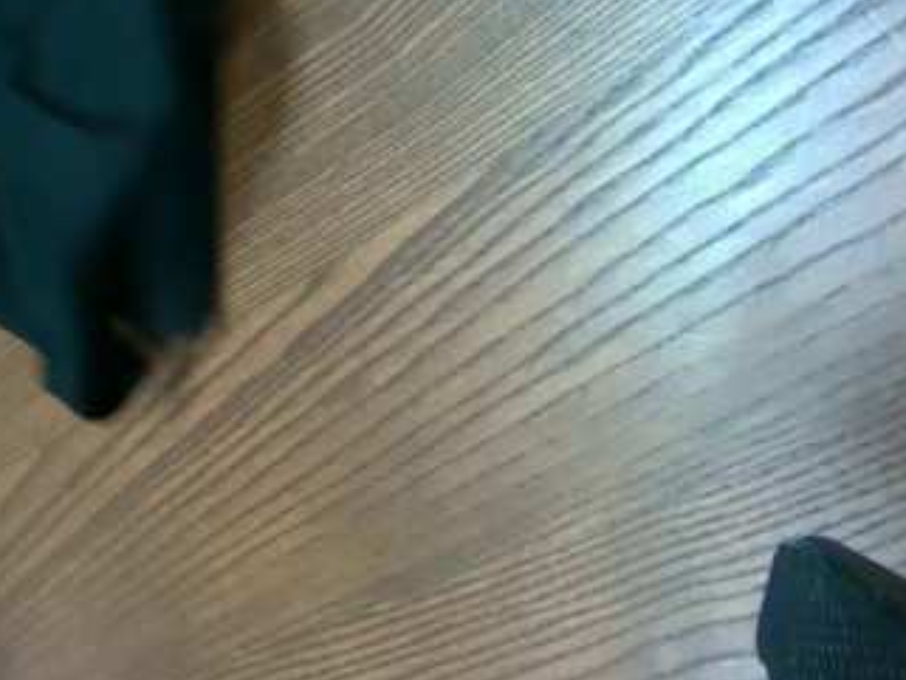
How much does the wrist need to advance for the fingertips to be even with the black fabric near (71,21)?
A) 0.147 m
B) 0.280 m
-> B) 0.280 m
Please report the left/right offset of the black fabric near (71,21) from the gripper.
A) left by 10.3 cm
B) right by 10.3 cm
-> A) left by 10.3 cm
